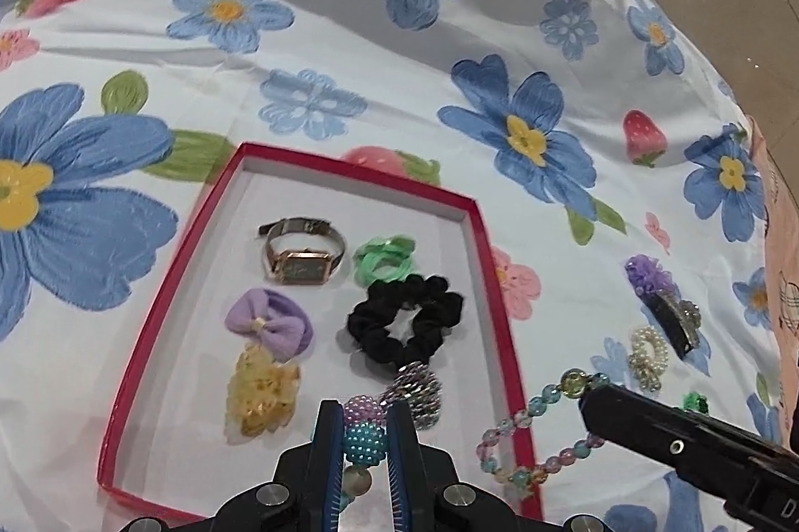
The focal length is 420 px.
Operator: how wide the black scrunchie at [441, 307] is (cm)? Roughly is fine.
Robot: Maybe 6 cm.
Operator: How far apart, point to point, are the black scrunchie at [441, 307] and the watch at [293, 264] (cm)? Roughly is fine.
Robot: It comes to 10 cm.
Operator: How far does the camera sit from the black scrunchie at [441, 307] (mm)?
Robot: 264 mm, roughly.
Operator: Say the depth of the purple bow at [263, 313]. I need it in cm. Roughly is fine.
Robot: Somewhere near 24 cm.
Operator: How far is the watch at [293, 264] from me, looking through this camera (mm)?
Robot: Roughly 268 mm.
